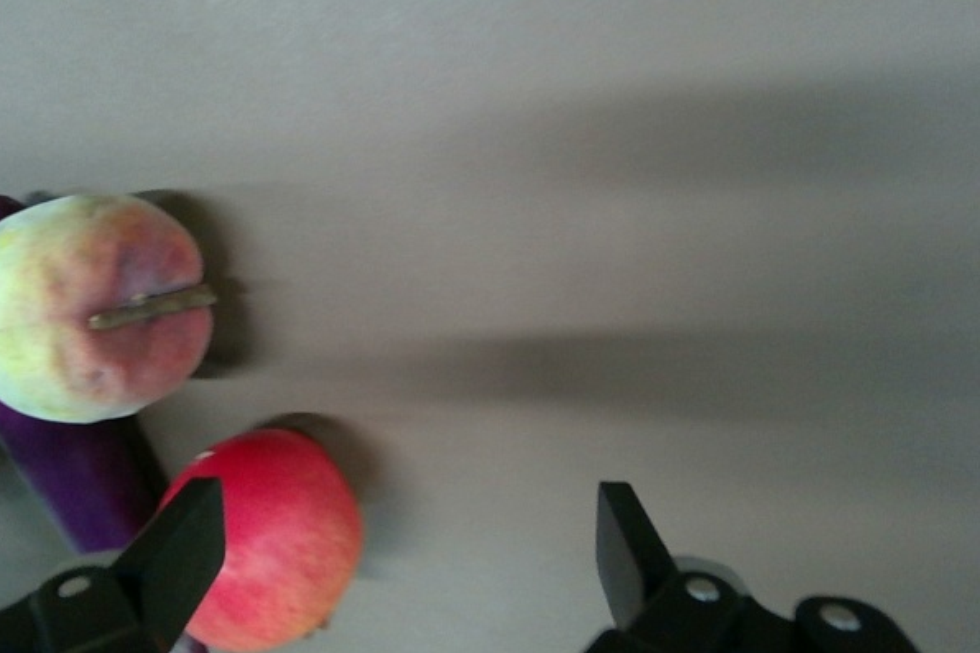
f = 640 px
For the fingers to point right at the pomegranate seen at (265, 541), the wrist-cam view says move down.
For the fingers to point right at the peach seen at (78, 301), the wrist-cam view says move up.
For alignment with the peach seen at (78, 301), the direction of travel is left.
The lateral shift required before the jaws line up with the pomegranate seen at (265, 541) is 5.5 cm left.
